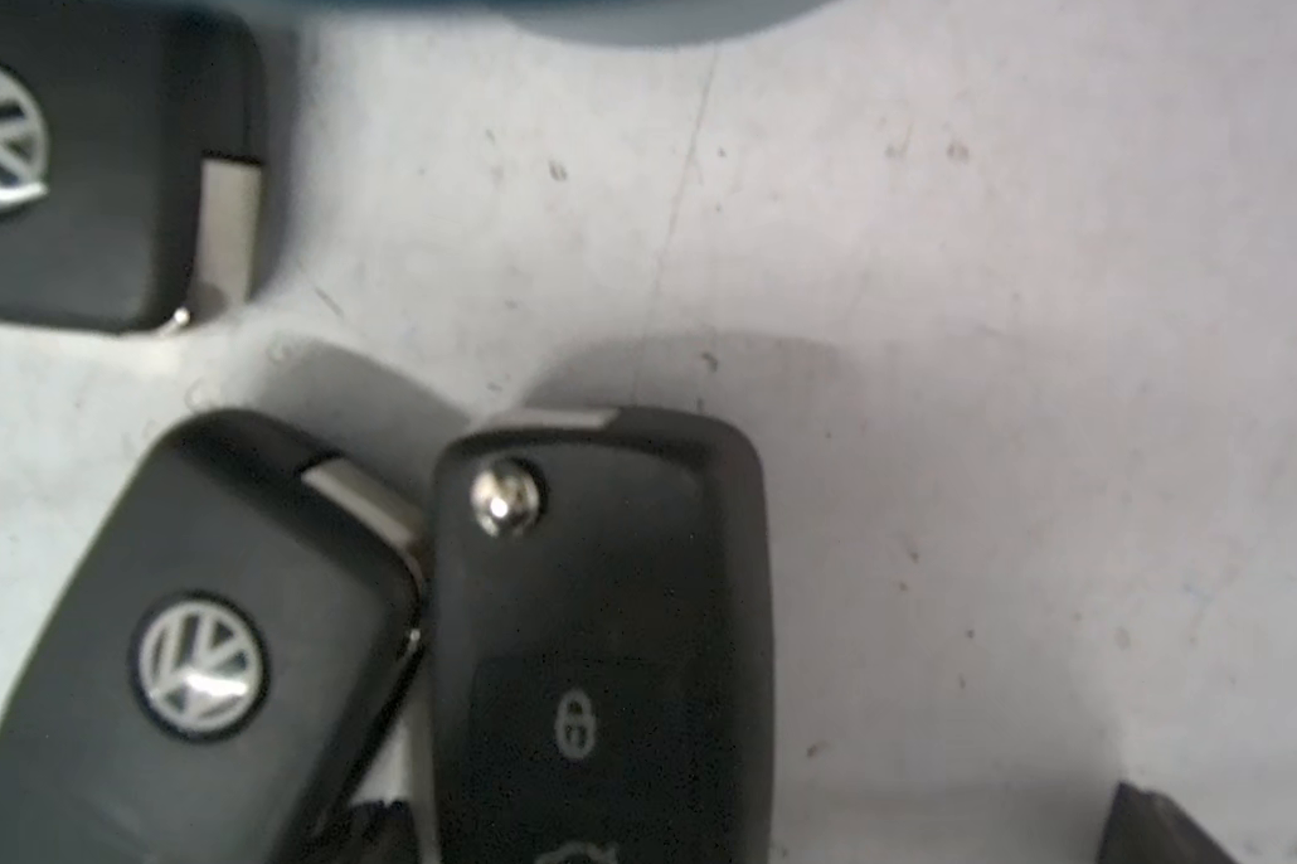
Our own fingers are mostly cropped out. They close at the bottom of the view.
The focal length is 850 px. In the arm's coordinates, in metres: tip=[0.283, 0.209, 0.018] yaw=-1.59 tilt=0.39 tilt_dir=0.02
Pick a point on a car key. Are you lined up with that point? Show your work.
Car key: at (603, 734)
Spot straight below the gripper: (766, 850)
Offset right in the picture: about -0.015 m
Offset up in the picture: about 0.020 m
Picture right, in the arm's axes = (cos(yaw), sin(yaw)) = (cos(-1.59), sin(-1.59)) = (-0.019, -1.000)
Picture up, in the arm's axes = (-sin(yaw), cos(yaw)) = (1.000, -0.019)
Move = offset right * picture right + offset up * picture up = -0.015 * (-0.019, -1.000) + 0.020 * (1.000, -0.019) = (0.020, 0.015) m
New position = tip + move = (0.283, 0.209) + (0.020, 0.015) = (0.303, 0.224) m
Distance to move = sqrt(0.020^2 + 0.015^2) = 0.025 m
Lined up (within 0.02 m)? 0.025 >= 0.02, so no
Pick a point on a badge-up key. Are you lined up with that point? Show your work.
Badge-up key: at (178, 724)
Spot straight below the gripper: (766, 850)
Offset right in the picture: about -0.057 m
Offset up in the picture: about 0.019 m
Picture right, in the arm's axes = (cos(yaw), sin(yaw)) = (cos(-1.59), sin(-1.59)) = (-0.019, -1.000)
Picture up, in the arm's axes = (-sin(yaw), cos(yaw)) = (1.000, -0.019)
Move = offset right * picture right + offset up * picture up = -0.057 * (-0.019, -1.000) + 0.019 * (1.000, -0.019) = (0.020, 0.057) m
New position = tip + move = (0.283, 0.209) + (0.020, 0.057) = (0.303, 0.266) m
Distance to move = sqrt(0.020^2 + 0.057^2) = 0.060 m
Lined up (within 0.02 m)? 0.060 >= 0.02, so no
